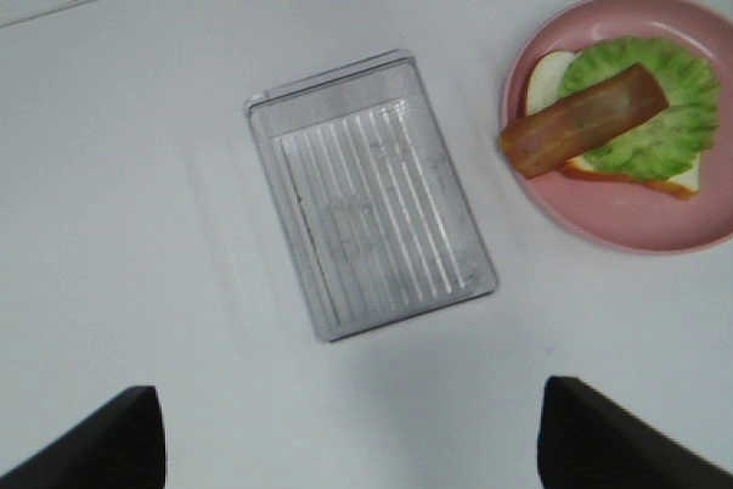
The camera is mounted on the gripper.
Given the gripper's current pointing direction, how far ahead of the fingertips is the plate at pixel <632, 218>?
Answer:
33.0 centimetres
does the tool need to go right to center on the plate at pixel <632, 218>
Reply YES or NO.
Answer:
YES
